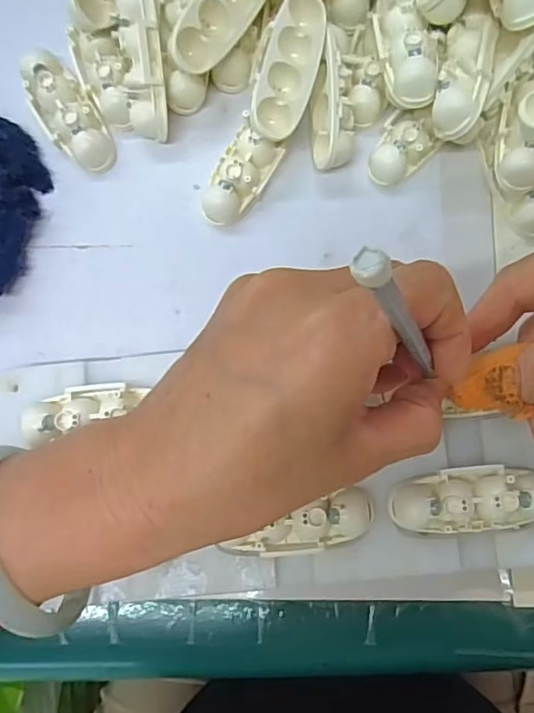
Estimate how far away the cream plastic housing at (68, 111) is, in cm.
26.6
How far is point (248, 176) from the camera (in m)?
0.255
